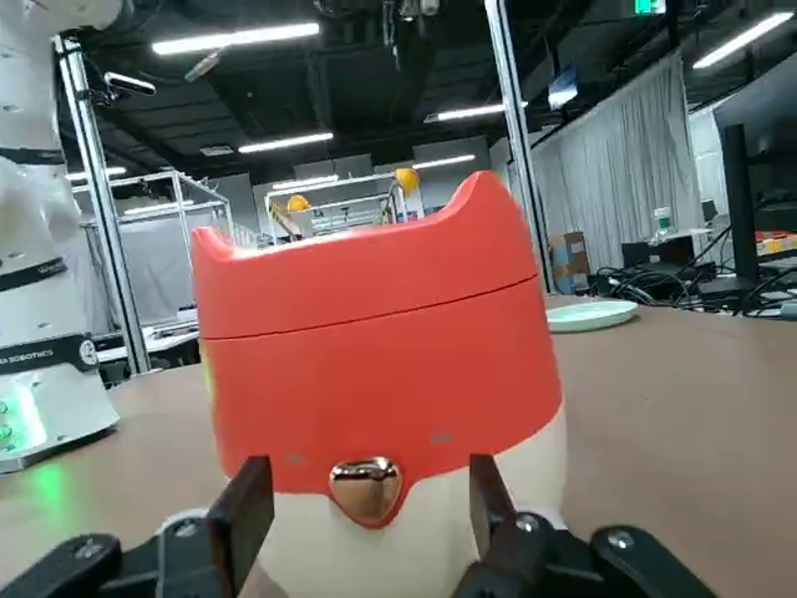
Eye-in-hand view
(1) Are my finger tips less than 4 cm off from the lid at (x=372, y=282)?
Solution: no
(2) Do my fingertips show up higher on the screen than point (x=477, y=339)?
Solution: no
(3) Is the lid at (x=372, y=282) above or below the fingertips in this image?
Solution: above
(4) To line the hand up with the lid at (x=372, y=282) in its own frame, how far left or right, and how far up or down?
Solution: left 0.001 m; up 0.059 m
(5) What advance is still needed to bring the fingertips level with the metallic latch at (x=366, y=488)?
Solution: 0.012 m
